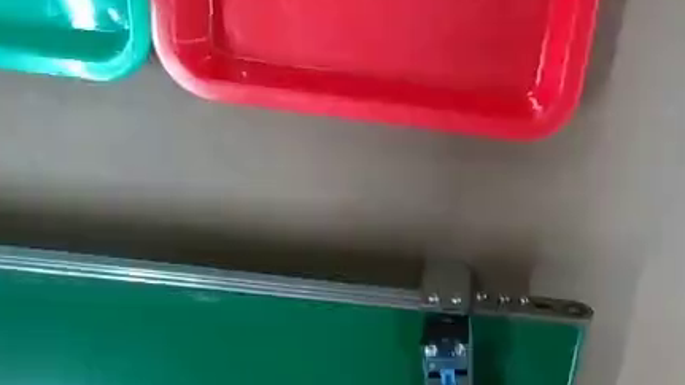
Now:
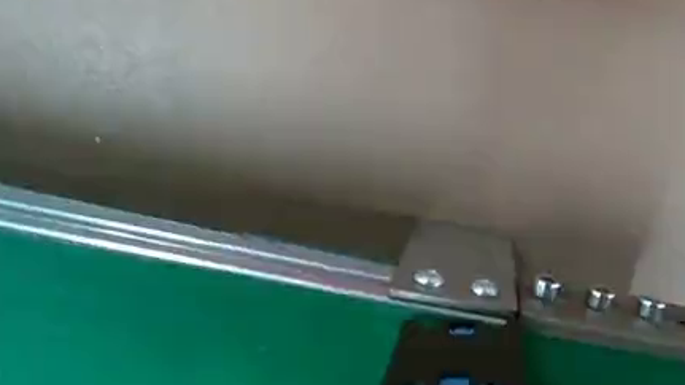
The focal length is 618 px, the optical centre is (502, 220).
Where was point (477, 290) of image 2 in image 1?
[454, 300]
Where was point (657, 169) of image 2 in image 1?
[536, 228]
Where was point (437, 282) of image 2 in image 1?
[437, 299]
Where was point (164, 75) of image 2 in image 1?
[298, 204]
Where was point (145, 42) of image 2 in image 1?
[288, 190]
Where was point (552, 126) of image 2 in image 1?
[484, 213]
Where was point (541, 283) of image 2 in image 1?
[479, 296]
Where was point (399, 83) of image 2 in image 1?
[410, 199]
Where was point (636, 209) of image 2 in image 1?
[529, 246]
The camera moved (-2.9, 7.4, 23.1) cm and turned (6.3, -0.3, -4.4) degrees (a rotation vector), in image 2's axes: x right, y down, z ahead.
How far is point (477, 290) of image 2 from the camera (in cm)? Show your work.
In image 1: (454, 300)
Lens distortion: small
Without the rotation = (454, 300) rotated by (-6.3, 0.3, 4.4) degrees = (448, 366)
Parallax in y = 366 − 290 = 76 px
Pixels from centre = 366 − 220 = 146 px
Depth = (focal length × move down − pixels from centre × move ahead) / parallax = (618 × 7.4 − 146 × 23.1) / 76 = (4573.2 − 3372.6) / 76 = 1200.6 / 76 = 15.8 cm
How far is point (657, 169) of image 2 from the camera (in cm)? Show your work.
In image 1: (536, 228)
Lens distortion: small
Without the rotation = (536, 228) rotated by (-6.3, 0.3, 4.4) degrees = (536, 299)
Parallax in y = 299 − 169 = 130 px
Pixels from centre = 299 − 220 = 79 px
Depth = (focal length × move down − pixels from centre × move ahead) / parallax = (618 × 7.4 − 79 × 23.1) / 130 = (4573.2 − 1824.9) / 130 = 2748.3 / 130 = 21.1 cm
